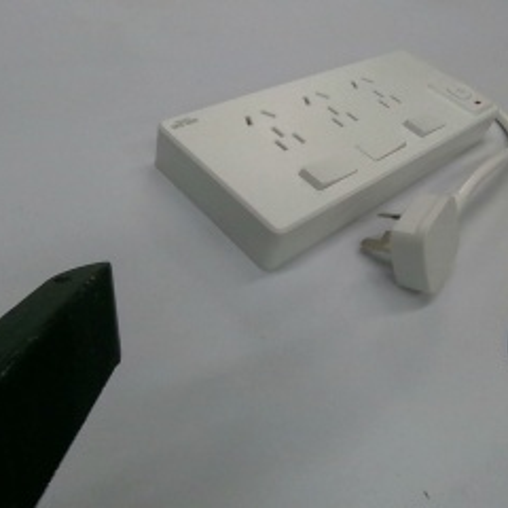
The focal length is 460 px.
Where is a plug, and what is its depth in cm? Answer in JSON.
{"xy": [420, 242], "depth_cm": 19.0}
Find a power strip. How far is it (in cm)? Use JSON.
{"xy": [291, 157], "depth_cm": 22.0}
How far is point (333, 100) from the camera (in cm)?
26.4
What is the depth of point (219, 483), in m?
0.143
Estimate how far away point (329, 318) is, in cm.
19.3
